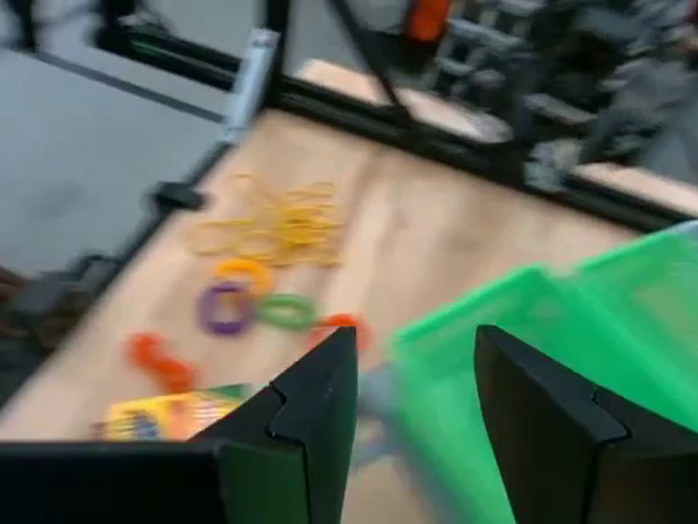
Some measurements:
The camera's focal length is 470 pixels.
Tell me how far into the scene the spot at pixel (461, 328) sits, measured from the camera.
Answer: approximately 23.6 cm
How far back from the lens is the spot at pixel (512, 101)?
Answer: approximately 44.0 cm
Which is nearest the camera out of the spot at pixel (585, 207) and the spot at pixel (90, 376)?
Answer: the spot at pixel (90, 376)
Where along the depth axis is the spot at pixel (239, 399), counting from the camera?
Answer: approximately 39.0 cm
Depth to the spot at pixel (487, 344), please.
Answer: approximately 9.2 cm
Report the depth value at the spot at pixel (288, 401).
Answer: approximately 7.0 cm
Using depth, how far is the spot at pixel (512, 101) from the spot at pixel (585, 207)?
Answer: approximately 30.0 cm
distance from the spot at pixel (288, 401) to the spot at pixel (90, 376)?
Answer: approximately 38.1 cm
